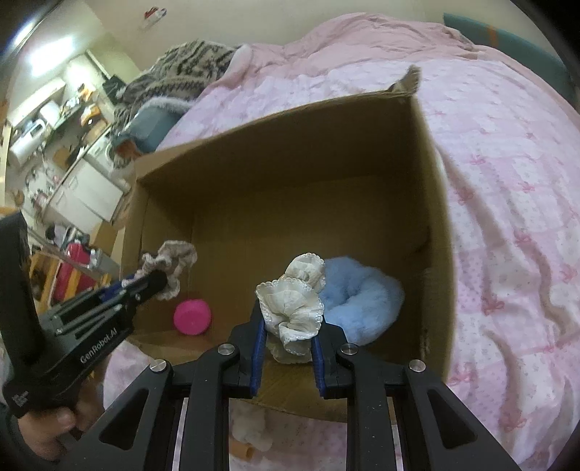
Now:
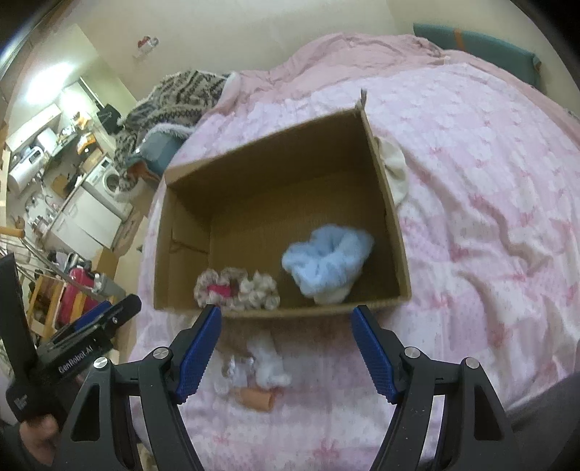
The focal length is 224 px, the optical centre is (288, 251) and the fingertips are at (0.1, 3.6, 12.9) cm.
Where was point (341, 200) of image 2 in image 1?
[363, 216]
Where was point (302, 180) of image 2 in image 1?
[311, 180]
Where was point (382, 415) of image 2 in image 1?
out of view
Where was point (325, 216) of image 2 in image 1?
[340, 236]
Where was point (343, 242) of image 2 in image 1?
[364, 292]
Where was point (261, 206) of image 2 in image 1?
[254, 210]
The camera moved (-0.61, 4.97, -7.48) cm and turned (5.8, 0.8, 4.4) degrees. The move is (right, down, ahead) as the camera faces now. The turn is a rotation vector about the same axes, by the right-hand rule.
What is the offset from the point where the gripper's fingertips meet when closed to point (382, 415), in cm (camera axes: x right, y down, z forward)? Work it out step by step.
In image 1: out of view, so can't triangulate
Estimated depth ≈ 14.6 cm
Right of the camera ≈ 8.4 cm
Down from the camera ≈ 14.6 cm
From the fingertips = (right, down, depth) - fingertips = (8.4, 14.6, 14.6) - (0.1, 3.6, 12.9) = (8.3, 11.0, 1.7) cm
Would closing now pinch that exact spot? no
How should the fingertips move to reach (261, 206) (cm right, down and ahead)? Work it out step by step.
In image 1: (254, 210)
Lens distortion: small
With the camera's turn undone = (254, 210) rotated by (-5.8, -0.8, -4.4) degrees = (249, 236)
Shift in y = 236 - 206 = 30 px
Pixels from centre = 236 - 251 = -15 px
Depth = (focal length * move down - pixels from centre * move ahead) / shift = (224 * 4.97 - (-15) * (-7.48)) / 30 = (1113.28 - 112.2) / 30 = 1001.08 / 30 = 33.4 cm
Right of the camera = (x - centre x) * depth / focal length = (261 - 288) * 33.4 / 224 = -4.0 cm
Down from the camera = (y - centre y) * depth / focal length = (206 - 251) * 33.4 / 224 = -6.7 cm
From the fingertips = (right, down, depth) - fingertips = (-4.0, -6.7, 33.4) - (0.1, 3.6, 12.9) = (-4.1, -10.3, 20.5) cm
Would closing now pinch that exact spot? no
